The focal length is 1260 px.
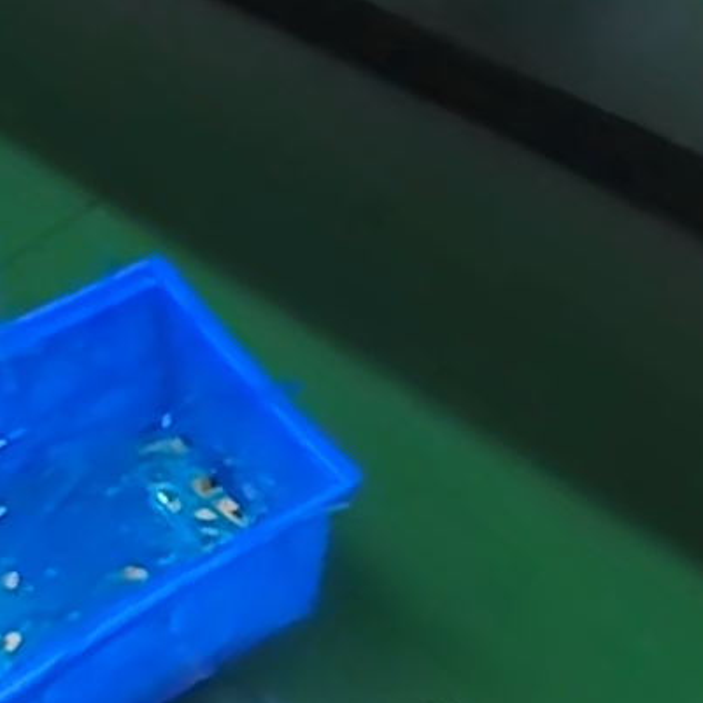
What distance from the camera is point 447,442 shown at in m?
0.72

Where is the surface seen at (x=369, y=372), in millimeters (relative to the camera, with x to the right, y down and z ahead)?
(10, 12, 750)

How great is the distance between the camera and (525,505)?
68.9cm

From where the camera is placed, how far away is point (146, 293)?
39.1 cm

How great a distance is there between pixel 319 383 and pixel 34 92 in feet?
0.81

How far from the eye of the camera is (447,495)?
72.1 centimetres

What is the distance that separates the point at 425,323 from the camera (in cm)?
73.6

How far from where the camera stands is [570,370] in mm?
686

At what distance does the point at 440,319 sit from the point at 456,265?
3.3cm

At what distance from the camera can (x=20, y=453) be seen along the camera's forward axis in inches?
15.64

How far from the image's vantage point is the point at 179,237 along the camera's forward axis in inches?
30.45

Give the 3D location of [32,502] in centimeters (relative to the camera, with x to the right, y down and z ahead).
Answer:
(-9.7, 4.6, 39.0)

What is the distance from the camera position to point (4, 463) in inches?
15.51

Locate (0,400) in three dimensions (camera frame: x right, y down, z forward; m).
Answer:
(-0.105, 0.014, 0.380)

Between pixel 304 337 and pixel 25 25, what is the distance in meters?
0.25
